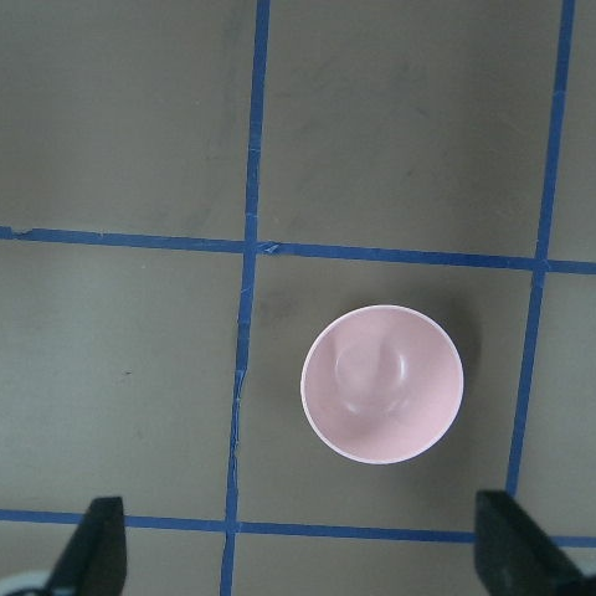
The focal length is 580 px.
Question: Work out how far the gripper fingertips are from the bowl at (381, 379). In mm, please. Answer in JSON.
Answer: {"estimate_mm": 328}

